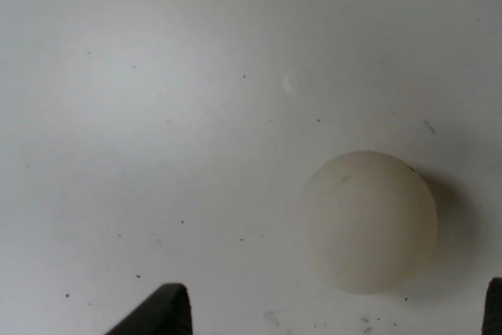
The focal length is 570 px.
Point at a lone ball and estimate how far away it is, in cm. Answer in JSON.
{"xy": [369, 221], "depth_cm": 15.0}
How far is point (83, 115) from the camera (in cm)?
21.0
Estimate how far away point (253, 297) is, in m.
0.192
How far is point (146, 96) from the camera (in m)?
0.205
